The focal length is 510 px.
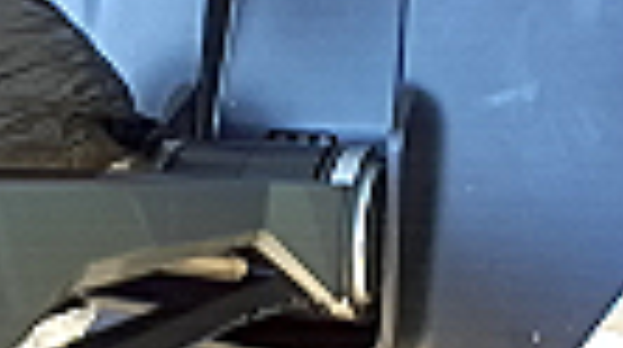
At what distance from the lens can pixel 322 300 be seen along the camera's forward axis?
322 mm

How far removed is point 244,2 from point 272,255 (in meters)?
0.29

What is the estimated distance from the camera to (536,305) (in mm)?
358

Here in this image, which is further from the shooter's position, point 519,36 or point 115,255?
point 519,36

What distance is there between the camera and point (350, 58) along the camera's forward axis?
42.8 cm

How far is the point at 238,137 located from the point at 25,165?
0.19 m

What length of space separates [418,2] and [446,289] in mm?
227

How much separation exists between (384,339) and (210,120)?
251 mm

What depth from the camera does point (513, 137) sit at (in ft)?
1.20

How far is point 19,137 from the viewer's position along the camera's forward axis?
0.977 ft

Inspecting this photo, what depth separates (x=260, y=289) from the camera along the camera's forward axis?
0.902 ft

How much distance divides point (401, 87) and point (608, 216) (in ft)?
0.59

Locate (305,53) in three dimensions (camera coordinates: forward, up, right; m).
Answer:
(0.450, 0.108, -0.004)

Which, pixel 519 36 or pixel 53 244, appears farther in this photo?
pixel 519 36

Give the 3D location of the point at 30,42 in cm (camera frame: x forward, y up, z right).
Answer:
(30.1, 7.5, -15.8)

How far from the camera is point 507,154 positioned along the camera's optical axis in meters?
0.37

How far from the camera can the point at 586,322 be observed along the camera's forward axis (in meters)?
0.35

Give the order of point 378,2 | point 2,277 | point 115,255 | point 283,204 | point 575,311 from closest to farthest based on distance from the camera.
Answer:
point 2,277
point 115,255
point 283,204
point 575,311
point 378,2

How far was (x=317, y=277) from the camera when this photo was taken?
30.0cm

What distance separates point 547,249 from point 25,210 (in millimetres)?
332

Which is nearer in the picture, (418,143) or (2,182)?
(2,182)

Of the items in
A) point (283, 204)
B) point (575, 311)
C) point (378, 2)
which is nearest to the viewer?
point (283, 204)

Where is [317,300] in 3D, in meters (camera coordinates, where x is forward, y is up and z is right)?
(0.320, -0.079, 0.004)
